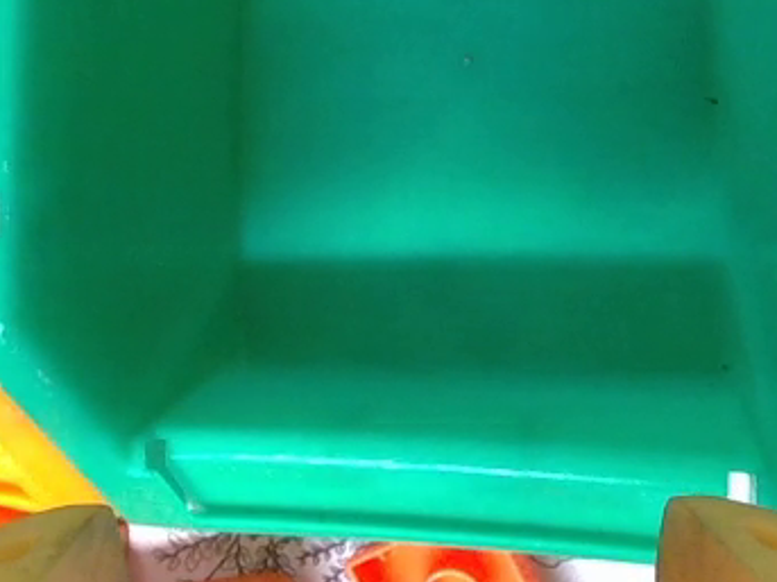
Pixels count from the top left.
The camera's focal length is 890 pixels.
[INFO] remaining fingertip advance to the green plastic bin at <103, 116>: 6.2 centimetres
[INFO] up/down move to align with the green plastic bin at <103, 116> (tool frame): up by 2.6 centimetres
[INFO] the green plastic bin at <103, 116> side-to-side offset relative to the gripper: left by 4.4 centimetres
